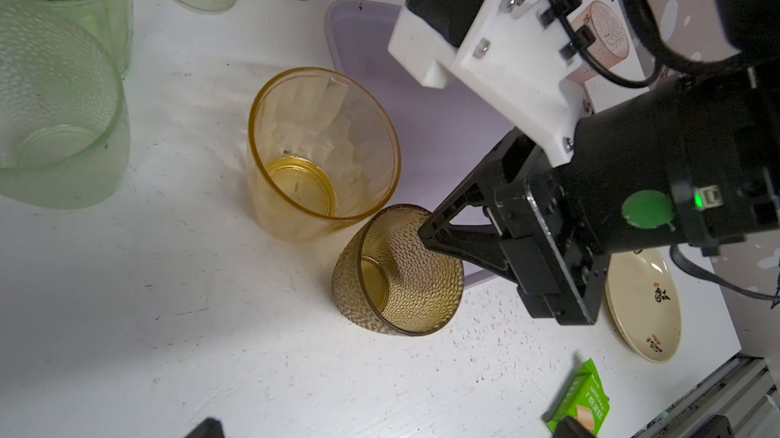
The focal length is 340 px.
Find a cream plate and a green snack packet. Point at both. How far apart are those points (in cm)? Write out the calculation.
Cream plate: pixel (640, 289), depth ≈ 44.6 cm
Green snack packet: pixel (586, 401), depth ≈ 33.1 cm
Difference across the image ≈ 16.1 cm
Depth difference = 44.6 - 33.1 = 11.5 cm
Straight-line distance = √(difference across the image² + depth difference²) = √(16.1² + 11.5²) = 19.8 cm
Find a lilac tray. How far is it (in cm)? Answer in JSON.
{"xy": [356, 21], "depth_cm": 32.9}
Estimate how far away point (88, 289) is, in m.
0.19
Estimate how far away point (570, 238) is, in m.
0.14
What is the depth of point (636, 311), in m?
0.43
